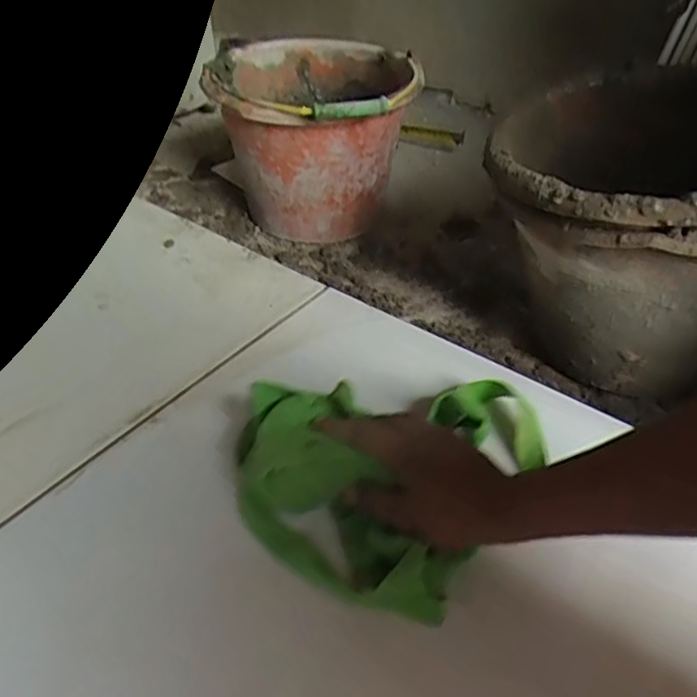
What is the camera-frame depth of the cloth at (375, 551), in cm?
50.3
